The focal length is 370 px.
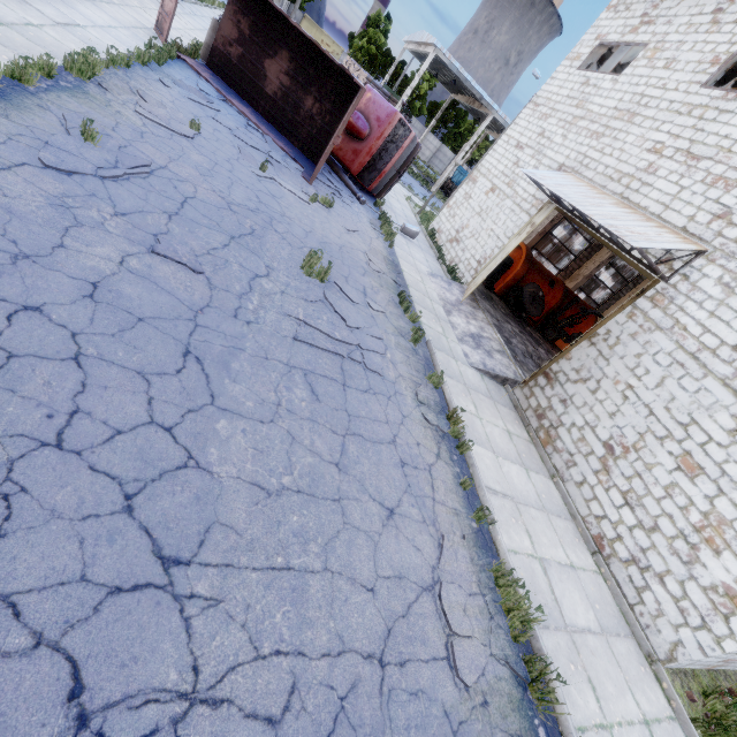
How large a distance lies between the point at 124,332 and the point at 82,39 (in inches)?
375

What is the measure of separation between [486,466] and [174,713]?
223 inches

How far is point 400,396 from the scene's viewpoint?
6762mm

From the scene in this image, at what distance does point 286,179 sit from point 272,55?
5.62 m

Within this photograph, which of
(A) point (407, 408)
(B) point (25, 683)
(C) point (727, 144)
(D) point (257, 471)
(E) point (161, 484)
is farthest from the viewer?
(C) point (727, 144)

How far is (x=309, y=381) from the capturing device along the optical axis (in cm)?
546

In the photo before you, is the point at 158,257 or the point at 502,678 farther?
the point at 158,257

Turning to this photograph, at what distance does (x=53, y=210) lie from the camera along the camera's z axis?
4621mm

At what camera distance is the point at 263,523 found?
11.8 ft

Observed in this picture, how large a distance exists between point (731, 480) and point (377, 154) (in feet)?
52.9

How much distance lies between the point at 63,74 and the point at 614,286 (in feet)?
180

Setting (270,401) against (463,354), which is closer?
(270,401)

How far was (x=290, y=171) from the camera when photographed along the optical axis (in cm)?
1170

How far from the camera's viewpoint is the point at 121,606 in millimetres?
2584

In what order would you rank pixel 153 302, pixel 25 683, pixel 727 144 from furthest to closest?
1. pixel 727 144
2. pixel 153 302
3. pixel 25 683

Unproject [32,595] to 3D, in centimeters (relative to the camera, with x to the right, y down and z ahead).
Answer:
(-215, 146, 236)

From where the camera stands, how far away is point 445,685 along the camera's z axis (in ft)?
12.0

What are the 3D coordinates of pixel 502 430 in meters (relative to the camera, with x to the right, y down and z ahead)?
(3.13, 1.44, 8.59)

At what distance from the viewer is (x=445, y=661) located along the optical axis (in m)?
3.81

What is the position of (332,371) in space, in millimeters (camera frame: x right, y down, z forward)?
(-589, 47, 5984)

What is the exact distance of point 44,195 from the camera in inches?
185

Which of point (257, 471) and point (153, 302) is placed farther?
point (153, 302)

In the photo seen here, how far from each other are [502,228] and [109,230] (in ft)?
43.8
